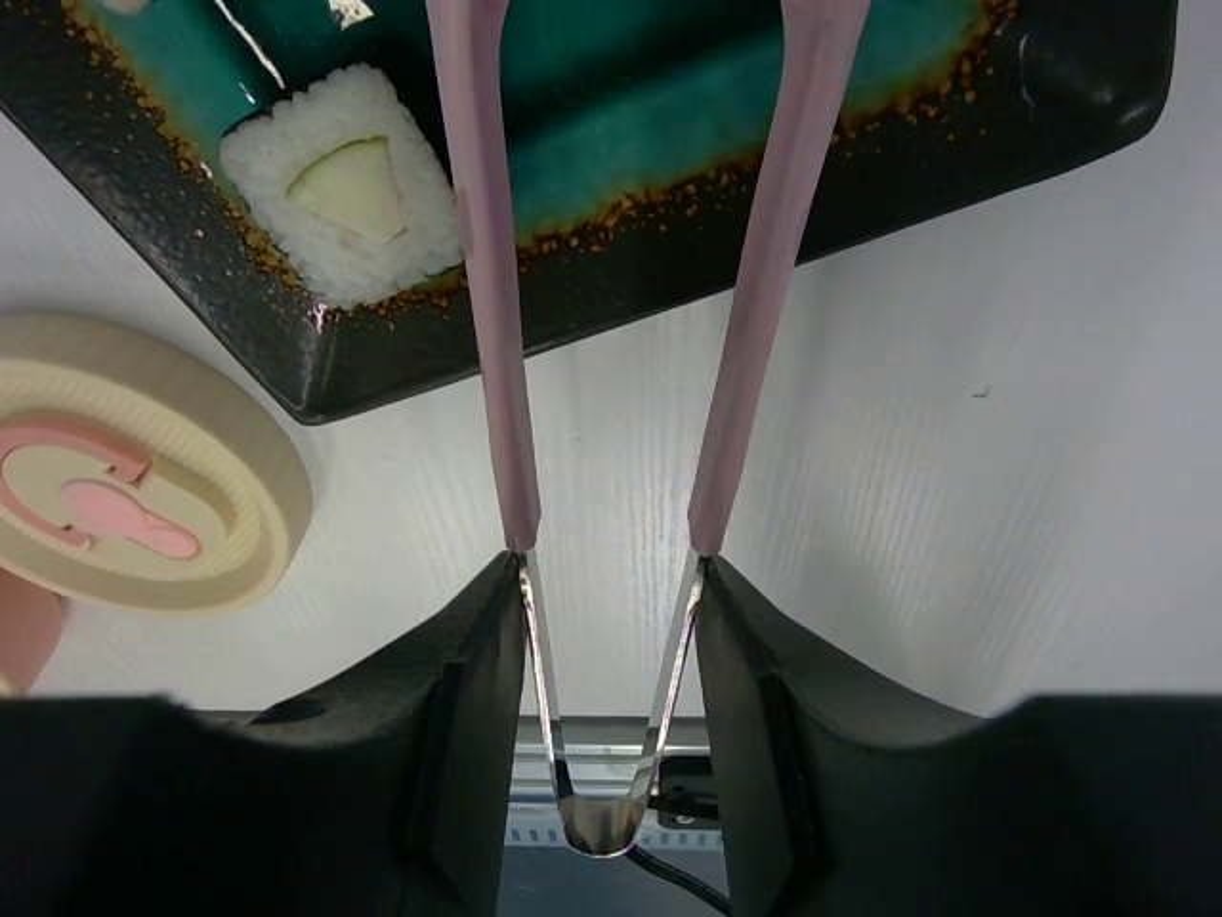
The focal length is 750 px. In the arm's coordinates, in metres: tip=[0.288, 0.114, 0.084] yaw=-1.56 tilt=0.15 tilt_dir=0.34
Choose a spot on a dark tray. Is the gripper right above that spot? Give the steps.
Dark tray: at (638, 100)
Going straight down, the gripper lands at: (625, 351)
Error right in the picture ≈ 0.003 m
Error up in the picture ≈ 0.069 m
Picture right, in the arm's axes = (cos(yaw), sin(yaw)) = (cos(-1.56), sin(-1.56)) = (0.011, -1.000)
Picture up, in the arm's axes = (-sin(yaw), cos(yaw)) = (1.000, 0.011)
Move = error right × picture right + error up × picture up = 0.003 × (0.011, -1.000) + 0.069 × (1.000, 0.011) = (0.069, -0.002) m
Target = tip + move = (0.288, 0.114) + (0.069, -0.002) = (0.357, 0.112) m
Length of the move = √(0.069² + (-0.002)²) = 0.069 m
Lined up (within 0.02 m)? 0.069 ≥ 0.02, so no
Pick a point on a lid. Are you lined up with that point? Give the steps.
Lid: at (155, 491)
Going straight down, the gripper lands at: (625, 351)
Error right in the picture ≈ -0.143 m
Error up in the picture ≈ -0.041 m
Picture right, in the arm's axes = (cos(yaw), sin(yaw)) = (cos(-1.56), sin(-1.56)) = (0.011, -1.000)
Picture up, in the arm's axes = (-sin(yaw), cos(yaw)) = (1.000, 0.011)
Move = error right × picture right + error up × picture up = -0.143 × (0.011, -1.000) + (-0.041) × (1.000, 0.011) = (-0.043, 0.143) m
Target = tip + move = (0.288, 0.114) + (-0.043, 0.143) = (0.245, 0.257) m
Length of the move = √((-0.043)² + 0.143²) = 0.149 m
Lined up (within 0.02 m)? 0.149 ≥ 0.02, so no
